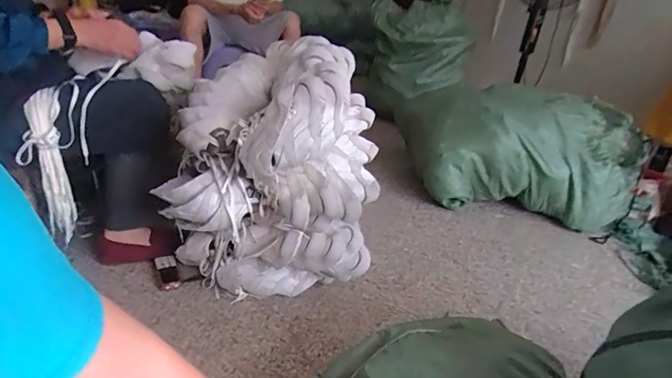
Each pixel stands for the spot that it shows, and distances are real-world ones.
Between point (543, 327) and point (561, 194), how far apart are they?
0.625 meters

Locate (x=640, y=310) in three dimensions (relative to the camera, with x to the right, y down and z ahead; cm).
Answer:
(40.7, 16.2, 57.2)

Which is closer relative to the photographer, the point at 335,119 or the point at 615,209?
the point at 335,119

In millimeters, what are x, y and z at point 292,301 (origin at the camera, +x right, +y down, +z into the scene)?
(-113, 294, 1117)

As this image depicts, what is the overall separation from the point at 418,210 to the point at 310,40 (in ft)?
2.724

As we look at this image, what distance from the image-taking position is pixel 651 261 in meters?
1.398

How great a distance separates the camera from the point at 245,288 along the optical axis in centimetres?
107.4

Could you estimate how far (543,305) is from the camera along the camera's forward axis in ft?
3.999

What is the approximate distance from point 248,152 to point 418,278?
683mm

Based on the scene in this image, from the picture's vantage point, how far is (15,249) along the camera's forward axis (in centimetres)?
22.9

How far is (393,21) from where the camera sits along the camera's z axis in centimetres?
235.2

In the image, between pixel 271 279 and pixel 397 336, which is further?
pixel 271 279

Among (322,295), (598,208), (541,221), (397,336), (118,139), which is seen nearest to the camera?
(397,336)

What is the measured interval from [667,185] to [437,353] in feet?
5.687

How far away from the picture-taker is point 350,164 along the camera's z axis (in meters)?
0.988

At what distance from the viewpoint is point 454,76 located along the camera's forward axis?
2.430 metres

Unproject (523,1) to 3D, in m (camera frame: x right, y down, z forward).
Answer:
(1.035, -1.035, 2.369)

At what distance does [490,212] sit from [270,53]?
3.480 feet

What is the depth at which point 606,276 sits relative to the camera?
133.9 cm

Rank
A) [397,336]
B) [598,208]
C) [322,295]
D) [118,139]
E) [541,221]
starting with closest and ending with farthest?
[397,336] → [118,139] → [322,295] → [598,208] → [541,221]

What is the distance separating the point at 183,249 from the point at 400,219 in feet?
2.598

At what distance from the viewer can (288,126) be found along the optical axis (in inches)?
33.36

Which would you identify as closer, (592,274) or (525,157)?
(592,274)
